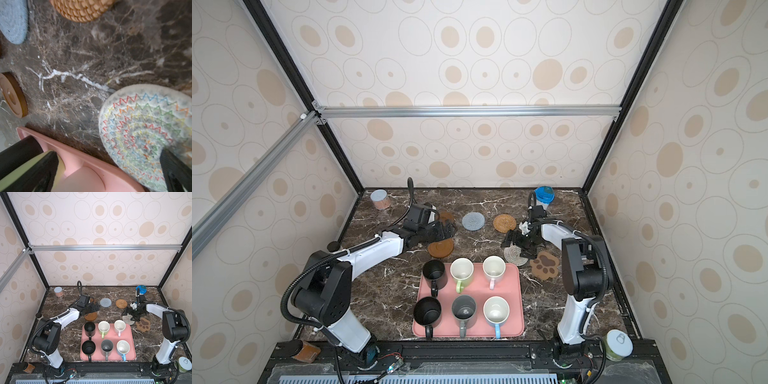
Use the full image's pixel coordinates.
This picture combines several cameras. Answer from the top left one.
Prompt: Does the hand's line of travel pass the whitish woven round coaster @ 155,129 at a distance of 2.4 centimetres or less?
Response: no

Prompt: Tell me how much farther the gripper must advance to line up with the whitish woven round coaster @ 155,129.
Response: 7 millimetres

